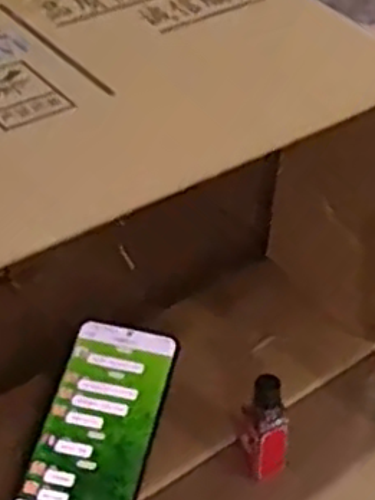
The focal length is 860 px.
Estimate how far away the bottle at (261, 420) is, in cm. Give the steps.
Endpoints: (269, 373), (260, 480)
Actual span ≈ 7.1 cm
Span in pixels = √((269 - 260)² + (480 - 373)²) = 107 px
Distance = focal length · actual span / span in pixels = 860 · 7.1 / 107 = 57.1 cm
